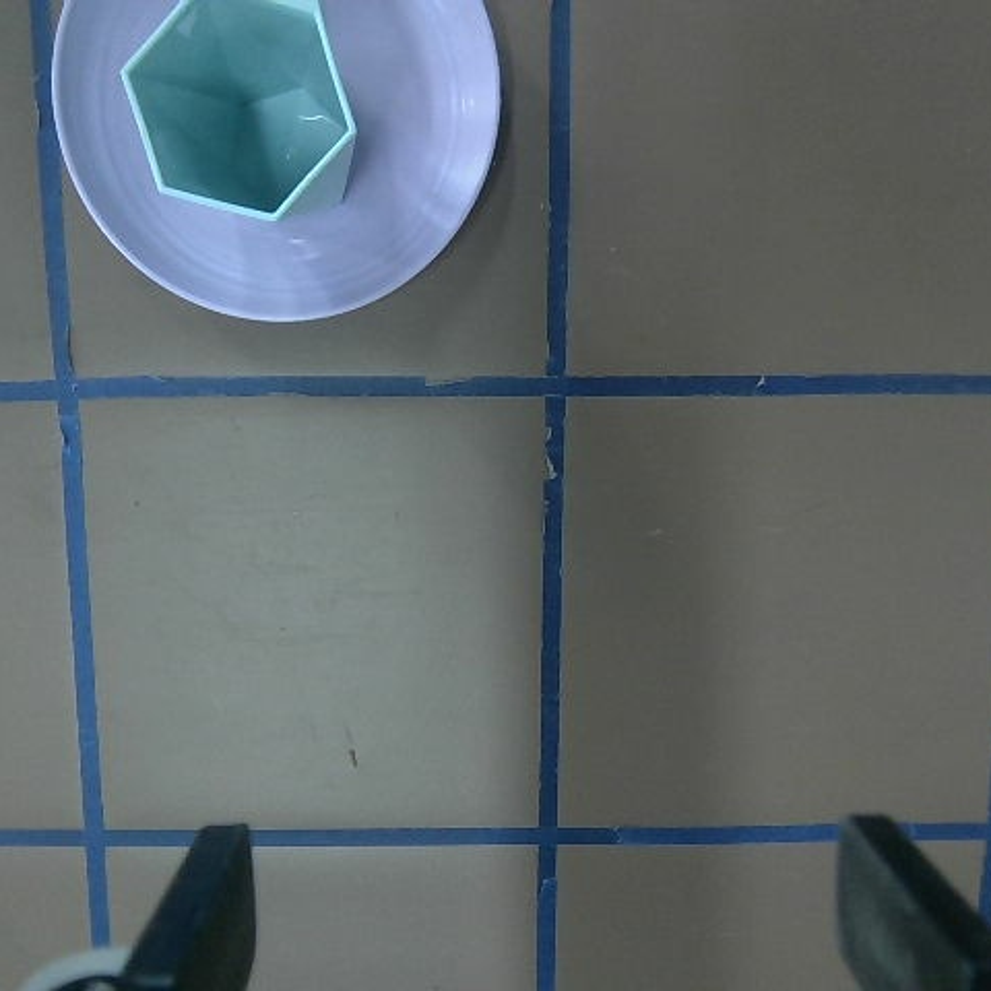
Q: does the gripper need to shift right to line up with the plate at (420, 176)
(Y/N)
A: N
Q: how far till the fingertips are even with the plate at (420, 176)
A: Approx. 12.5 in.
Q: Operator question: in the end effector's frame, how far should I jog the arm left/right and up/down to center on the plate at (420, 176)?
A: 1.4 in left, 6.9 in up.
